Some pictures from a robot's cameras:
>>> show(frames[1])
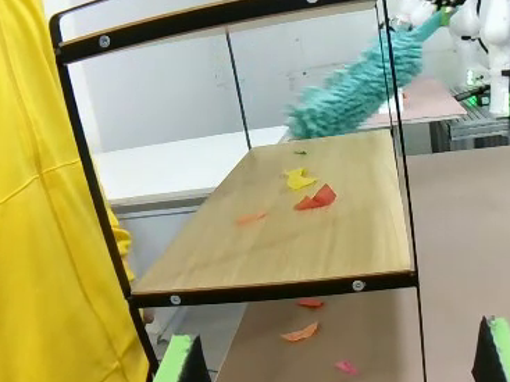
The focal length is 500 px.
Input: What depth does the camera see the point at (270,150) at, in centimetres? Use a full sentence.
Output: The point at (270,150) lies at roughly 67.1 cm from the camera.
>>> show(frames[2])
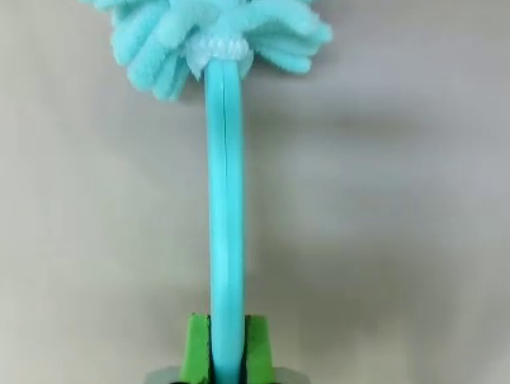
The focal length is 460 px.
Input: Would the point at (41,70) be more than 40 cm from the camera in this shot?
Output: Nope.
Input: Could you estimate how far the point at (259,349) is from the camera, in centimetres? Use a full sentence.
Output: The point at (259,349) has a depth from the camera of 12.6 cm.
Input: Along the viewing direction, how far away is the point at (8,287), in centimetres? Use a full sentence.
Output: Measured from the camera, the point at (8,287) is 23.2 cm away.
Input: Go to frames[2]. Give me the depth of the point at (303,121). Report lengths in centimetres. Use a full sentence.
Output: The distance from the camera to the point at (303,121) is 19.8 cm.
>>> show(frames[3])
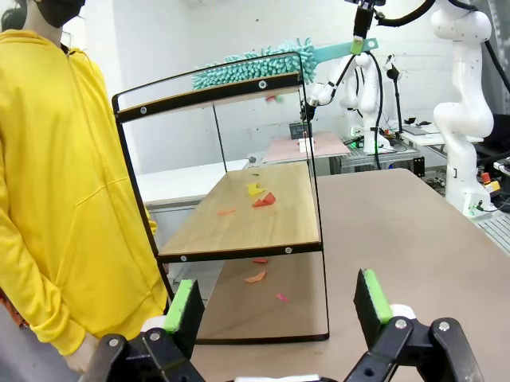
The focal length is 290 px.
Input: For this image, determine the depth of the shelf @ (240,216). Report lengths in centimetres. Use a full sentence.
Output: The distance between the lens and the shelf @ (240,216) is 42.2 cm.
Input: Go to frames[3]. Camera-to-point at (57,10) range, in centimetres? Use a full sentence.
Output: Measured from the camera, the point at (57,10) is 37.3 cm away.
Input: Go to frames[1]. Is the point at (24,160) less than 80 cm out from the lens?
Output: Yep.
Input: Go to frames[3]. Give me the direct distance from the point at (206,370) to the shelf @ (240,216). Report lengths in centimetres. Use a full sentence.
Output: The actual distance between the point at (206,370) and the shelf @ (240,216) is close to 22.8 cm.
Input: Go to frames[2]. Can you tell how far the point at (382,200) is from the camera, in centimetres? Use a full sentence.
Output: Looking through the camera, the point at (382,200) is about 19.7 cm away.
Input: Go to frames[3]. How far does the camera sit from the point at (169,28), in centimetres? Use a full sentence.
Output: From the lens, the point at (169,28) is about 253.1 cm away.
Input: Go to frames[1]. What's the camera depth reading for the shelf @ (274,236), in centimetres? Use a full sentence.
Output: The shelf @ (274,236) appears at a camera distance of 39.8 cm.
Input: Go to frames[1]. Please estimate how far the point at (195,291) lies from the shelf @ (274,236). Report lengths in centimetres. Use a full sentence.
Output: Taking depth into account, the point at (195,291) and the shelf @ (274,236) are 8.8 cm apart.
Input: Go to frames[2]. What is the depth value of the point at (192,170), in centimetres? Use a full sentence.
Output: The point at (192,170) sits 20.8 cm from the camera.
